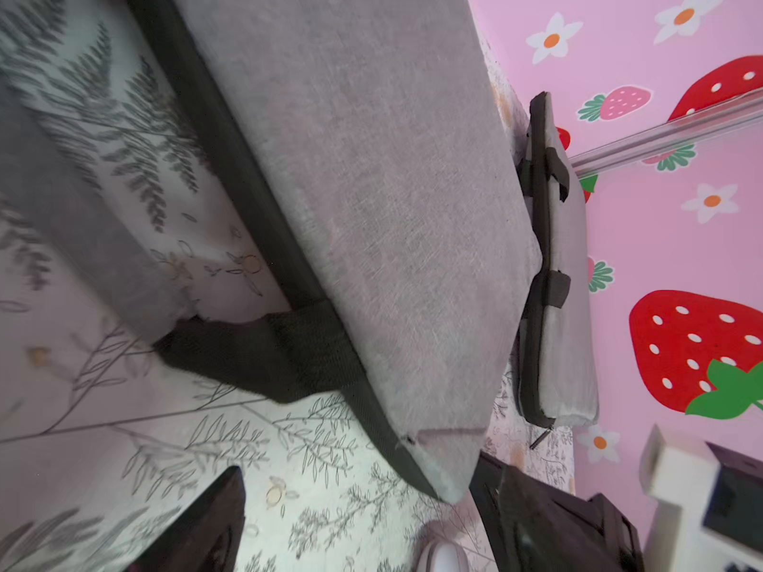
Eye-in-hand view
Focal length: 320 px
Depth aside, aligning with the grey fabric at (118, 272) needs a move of 87 millimetres left and 46 millimetres up.
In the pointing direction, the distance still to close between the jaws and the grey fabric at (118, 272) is 37 millimetres.
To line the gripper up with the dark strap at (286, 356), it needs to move 32 millimetres left.
